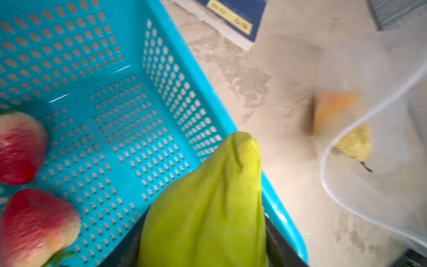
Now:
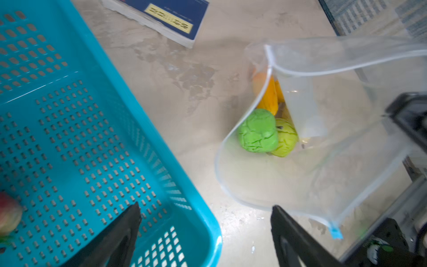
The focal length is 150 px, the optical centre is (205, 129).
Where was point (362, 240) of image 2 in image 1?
[395, 261]
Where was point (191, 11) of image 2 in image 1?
[251, 10]
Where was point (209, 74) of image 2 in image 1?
[263, 80]
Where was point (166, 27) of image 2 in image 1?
[228, 26]
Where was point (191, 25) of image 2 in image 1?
[251, 25]
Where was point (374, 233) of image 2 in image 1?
[407, 255]
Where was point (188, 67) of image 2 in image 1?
[244, 72]
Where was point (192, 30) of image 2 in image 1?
[252, 31]
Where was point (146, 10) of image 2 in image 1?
[208, 5]
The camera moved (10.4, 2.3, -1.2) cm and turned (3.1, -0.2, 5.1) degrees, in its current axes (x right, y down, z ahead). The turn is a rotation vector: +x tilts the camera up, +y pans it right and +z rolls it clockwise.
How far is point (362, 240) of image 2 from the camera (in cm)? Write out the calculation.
Match in image 1: (395, 261)
Lens distortion: small, but non-square pixels can throw off triangulation
Depth by eye ≈ 32.7 cm
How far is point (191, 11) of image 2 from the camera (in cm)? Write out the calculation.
Match in image 1: (251, 10)
Lens distortion: small, but non-square pixels can throw off triangulation
Depth by eye ≈ 32.8 cm
